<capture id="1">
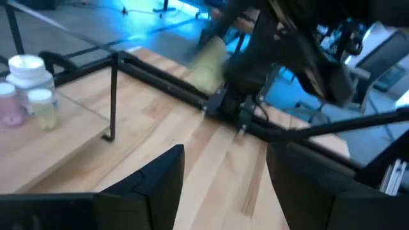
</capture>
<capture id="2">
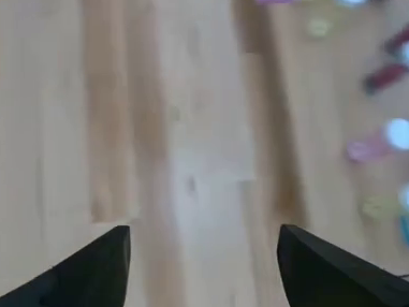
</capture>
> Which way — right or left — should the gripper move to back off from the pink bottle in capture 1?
right
